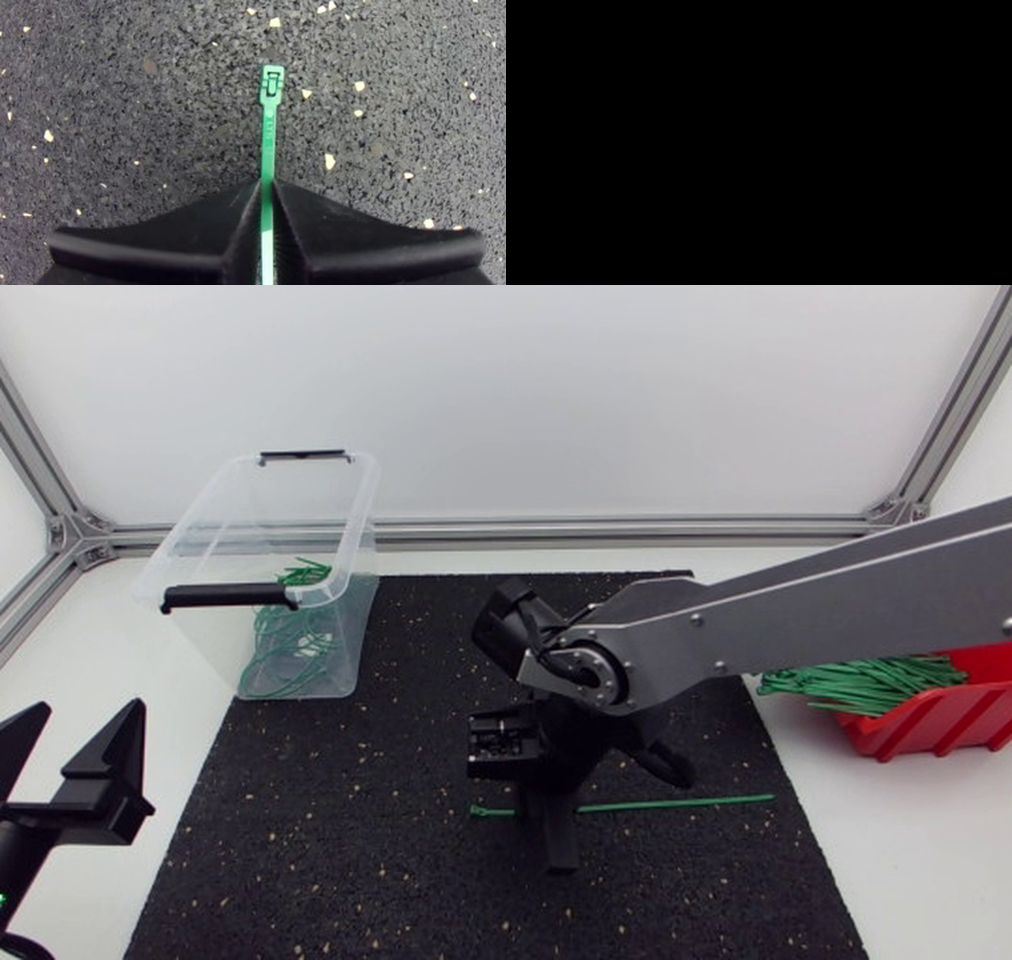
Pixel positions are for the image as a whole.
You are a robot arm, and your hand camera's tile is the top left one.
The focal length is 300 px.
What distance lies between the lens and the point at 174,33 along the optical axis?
4.47 inches

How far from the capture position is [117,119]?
115mm

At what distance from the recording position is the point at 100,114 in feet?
0.378

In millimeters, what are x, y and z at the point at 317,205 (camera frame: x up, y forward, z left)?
(-16, 73, -16)

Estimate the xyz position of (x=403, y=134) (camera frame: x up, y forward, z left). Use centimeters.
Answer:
(0.2, 11.7, -6.3)

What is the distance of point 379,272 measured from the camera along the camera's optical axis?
3.7 cm

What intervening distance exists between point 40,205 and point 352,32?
163 millimetres

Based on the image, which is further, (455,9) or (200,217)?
(455,9)

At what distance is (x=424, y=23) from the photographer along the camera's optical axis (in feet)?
0.375

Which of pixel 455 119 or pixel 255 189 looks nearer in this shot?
pixel 255 189

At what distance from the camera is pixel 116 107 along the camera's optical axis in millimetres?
115

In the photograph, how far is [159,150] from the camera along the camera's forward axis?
4.58 inches

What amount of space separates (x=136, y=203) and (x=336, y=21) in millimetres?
111

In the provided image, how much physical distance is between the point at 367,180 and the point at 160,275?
0.099 metres

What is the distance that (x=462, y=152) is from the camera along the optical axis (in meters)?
0.118

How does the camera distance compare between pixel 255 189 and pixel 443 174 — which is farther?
pixel 443 174

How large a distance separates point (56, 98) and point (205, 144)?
0.238ft
